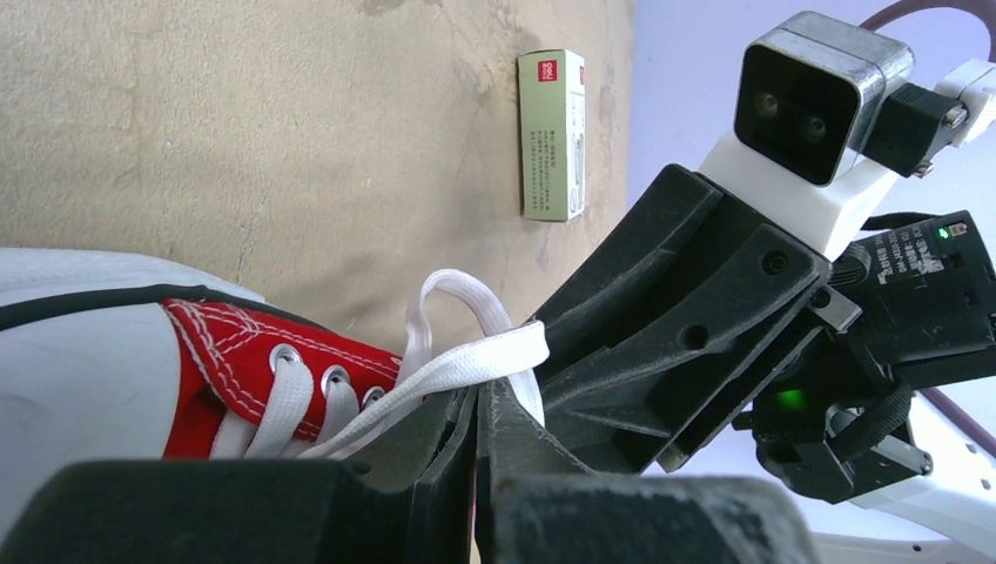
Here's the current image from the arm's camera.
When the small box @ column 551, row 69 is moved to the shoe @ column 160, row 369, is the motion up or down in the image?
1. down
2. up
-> 1.
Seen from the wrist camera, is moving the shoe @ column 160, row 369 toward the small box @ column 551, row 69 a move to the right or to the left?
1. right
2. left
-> 1.
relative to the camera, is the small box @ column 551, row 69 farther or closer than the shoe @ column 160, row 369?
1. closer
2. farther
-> 2.
